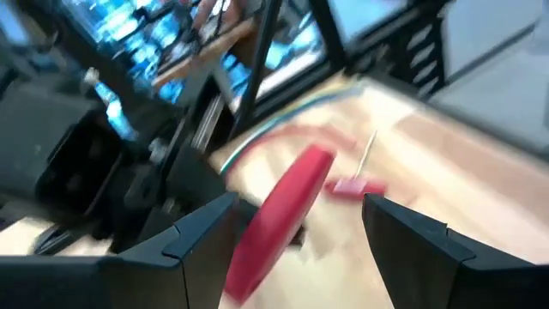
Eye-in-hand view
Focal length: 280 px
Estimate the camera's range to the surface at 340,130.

I'd say 43.4cm.

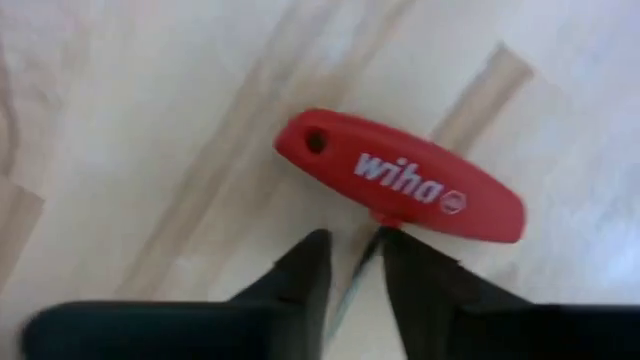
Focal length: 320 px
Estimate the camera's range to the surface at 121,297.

I'd say 11.2cm.

